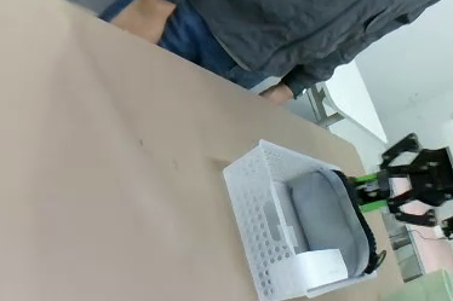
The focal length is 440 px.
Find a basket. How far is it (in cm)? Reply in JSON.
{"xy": [287, 271], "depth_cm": 53.3}
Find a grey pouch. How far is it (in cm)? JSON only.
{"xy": [333, 224], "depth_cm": 70.9}
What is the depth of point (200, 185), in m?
0.551
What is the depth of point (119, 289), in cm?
38.0
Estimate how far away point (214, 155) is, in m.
0.606
